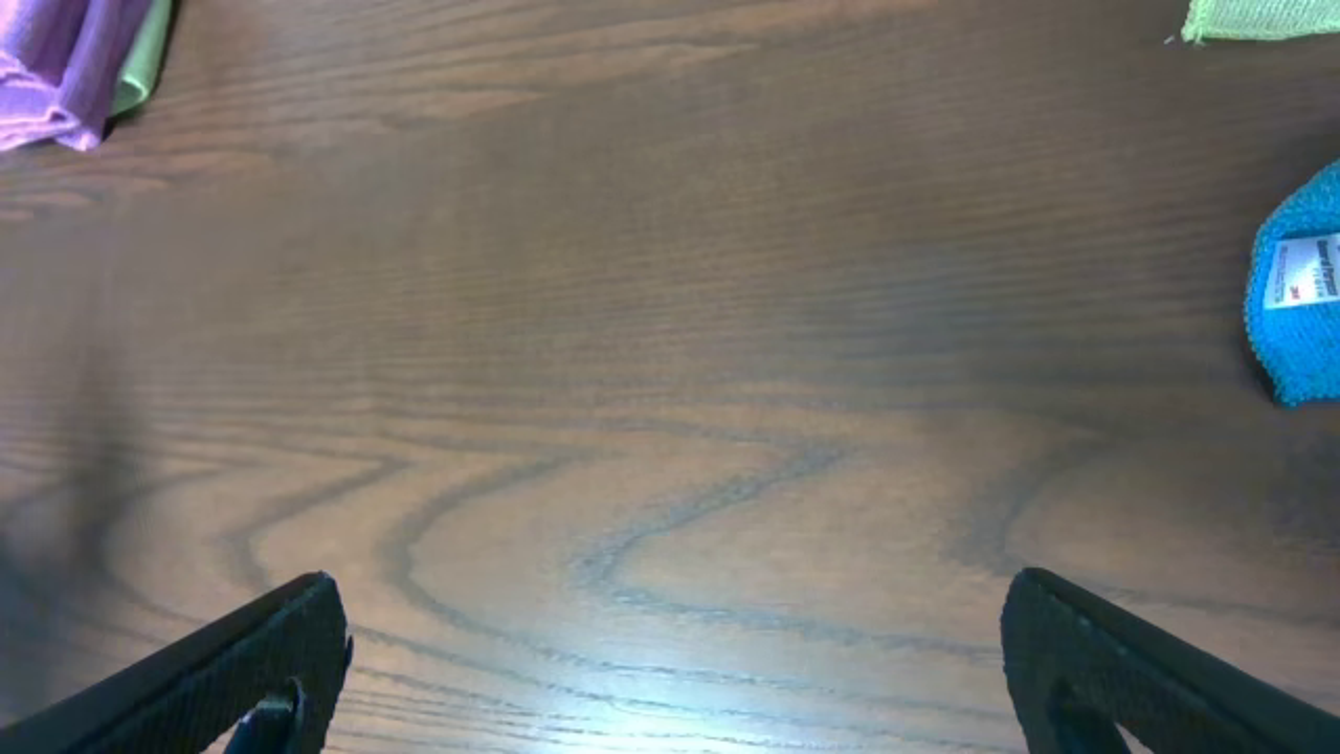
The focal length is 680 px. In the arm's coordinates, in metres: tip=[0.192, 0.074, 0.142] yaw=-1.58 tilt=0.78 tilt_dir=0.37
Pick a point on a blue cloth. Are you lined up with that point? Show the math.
Blue cloth: pixel (1290, 334)
Where the gripper would land if it went straight down: (819, 593)
Offset right in the picture ≈ 0.145 m
Offset up in the picture ≈ 0.077 m
Picture right, in the arm's axes = (cos(yaw), sin(yaw)) = (cos(-1.58), sin(-1.58)) = (-0.009, -1.000)
Picture up, in the arm's axes = (-sin(yaw), cos(yaw)) = (1.000, -0.009)
Move = offset right · picture right + offset up · picture up = 0.145 · (-0.009, -1.000) + 0.077 · (1.000, -0.009) = (0.076, -0.146) m
Goal = tip + move = (0.192, 0.074) + (0.076, -0.146) = (0.268, -0.072) m
Distance to move = √(0.076² + (-0.146)²) = 0.165 m
Lined up (within 0.02 m)? 0.165 ≥ 0.02, so no
